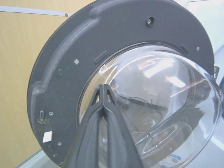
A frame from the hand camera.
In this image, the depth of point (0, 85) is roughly 41 centimeters.
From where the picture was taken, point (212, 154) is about 42 centimeters away.
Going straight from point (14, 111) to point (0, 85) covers 13 centimeters.
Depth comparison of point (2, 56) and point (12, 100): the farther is point (12, 100).
